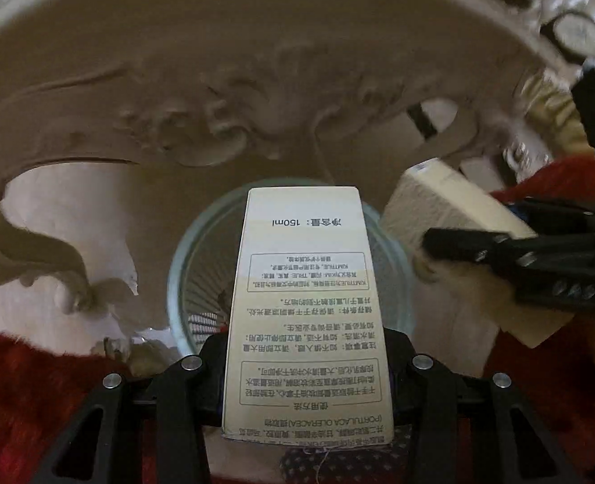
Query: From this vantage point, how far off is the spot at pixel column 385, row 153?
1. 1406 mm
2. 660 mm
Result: 2
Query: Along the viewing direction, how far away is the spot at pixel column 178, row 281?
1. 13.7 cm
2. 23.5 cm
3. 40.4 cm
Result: 2
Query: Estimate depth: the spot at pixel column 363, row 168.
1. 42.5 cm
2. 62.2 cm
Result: 2
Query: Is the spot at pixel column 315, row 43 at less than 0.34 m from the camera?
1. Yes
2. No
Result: 1
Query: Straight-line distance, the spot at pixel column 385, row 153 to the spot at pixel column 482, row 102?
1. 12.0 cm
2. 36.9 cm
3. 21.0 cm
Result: 2
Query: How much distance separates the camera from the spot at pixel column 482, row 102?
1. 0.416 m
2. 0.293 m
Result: 2
